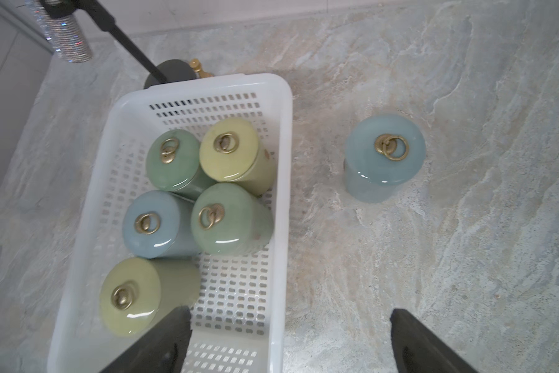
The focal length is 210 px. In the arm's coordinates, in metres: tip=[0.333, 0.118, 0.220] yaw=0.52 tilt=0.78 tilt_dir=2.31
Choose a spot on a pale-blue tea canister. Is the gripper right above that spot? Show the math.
Pale-blue tea canister: at (384, 161)
Going straight down, the gripper lands at: (323, 279)
Offset right in the image ~ 0.075 m
Offset up in the image ~ 0.117 m
Image right, in the arm's axes = (cos(yaw), sin(yaw)) = (cos(0.52), sin(0.52)) = (0.868, 0.497)
Image up, in the arm's axes = (-sin(yaw), cos(yaw)) = (-0.497, 0.868)
Move = offset right * image right + offset up * image up = 0.075 * (0.868, 0.497) + 0.117 * (-0.497, 0.868) = (0.007, 0.139) m
Target = tip + move = (0.333, 0.118) + (0.007, 0.139) = (0.340, 0.257) m
Distance to move = sqrt(0.007**2 + 0.139**2) = 0.139 m
Lined up (within 0.02 m)? 0.139 >= 0.02, so no
